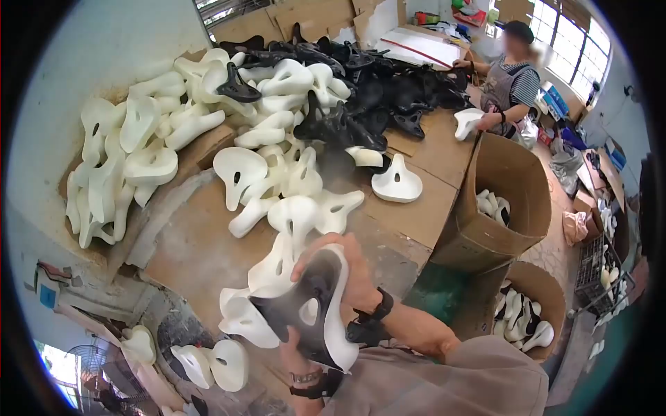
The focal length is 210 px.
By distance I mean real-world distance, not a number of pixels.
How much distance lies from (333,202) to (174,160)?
645 millimetres

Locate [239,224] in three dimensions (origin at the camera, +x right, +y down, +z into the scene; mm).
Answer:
(-331, 59, 720)

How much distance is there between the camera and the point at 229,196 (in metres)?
0.81

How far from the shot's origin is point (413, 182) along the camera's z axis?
93.0cm

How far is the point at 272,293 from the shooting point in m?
0.35

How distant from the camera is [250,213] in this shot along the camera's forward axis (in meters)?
0.72

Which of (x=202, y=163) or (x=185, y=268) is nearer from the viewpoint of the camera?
(x=202, y=163)

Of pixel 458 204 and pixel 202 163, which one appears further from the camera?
pixel 458 204

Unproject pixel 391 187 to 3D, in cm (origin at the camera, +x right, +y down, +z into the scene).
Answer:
(26.8, -9.0, 92.1)

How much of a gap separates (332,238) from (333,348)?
17.0 cm

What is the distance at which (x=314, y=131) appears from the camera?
101.5 centimetres

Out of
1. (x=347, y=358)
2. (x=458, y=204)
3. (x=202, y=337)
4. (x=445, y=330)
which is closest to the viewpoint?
(x=347, y=358)

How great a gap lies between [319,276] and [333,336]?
10.3 cm

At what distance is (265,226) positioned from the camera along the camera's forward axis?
2.810 feet

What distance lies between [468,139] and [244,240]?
1333 millimetres

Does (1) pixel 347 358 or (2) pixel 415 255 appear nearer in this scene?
(1) pixel 347 358

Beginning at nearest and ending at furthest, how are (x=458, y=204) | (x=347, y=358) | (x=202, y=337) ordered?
(x=347, y=358) → (x=202, y=337) → (x=458, y=204)

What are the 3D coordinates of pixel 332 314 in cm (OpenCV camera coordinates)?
(0.2, 15.0, 27.3)

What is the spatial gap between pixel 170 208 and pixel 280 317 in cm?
63.7

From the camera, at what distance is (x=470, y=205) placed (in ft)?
2.84

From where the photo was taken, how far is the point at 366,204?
931 millimetres

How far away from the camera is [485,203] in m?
1.21

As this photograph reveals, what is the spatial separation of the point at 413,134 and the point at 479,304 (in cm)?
106.8
